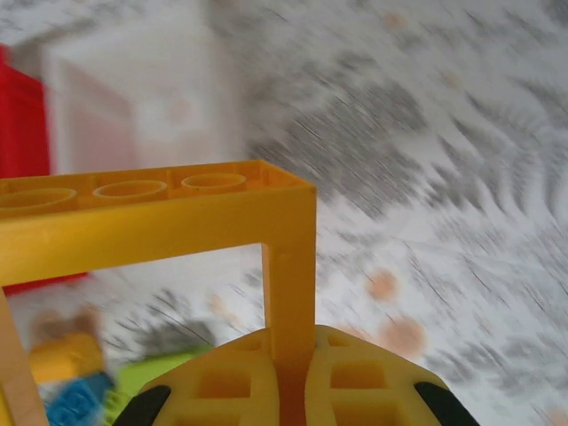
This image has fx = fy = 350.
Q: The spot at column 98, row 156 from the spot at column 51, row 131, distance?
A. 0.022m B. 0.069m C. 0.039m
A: B
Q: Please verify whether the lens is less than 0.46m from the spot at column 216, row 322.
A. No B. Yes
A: B
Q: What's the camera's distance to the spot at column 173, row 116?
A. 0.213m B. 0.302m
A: B
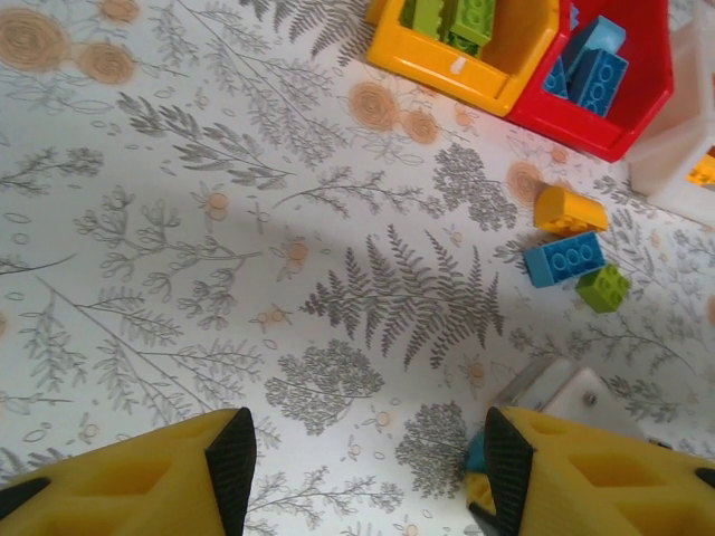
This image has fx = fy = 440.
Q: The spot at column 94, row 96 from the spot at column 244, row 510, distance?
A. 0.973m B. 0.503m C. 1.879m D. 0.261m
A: D
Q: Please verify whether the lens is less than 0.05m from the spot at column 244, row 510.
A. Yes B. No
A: B
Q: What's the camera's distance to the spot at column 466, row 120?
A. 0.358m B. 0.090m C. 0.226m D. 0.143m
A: A
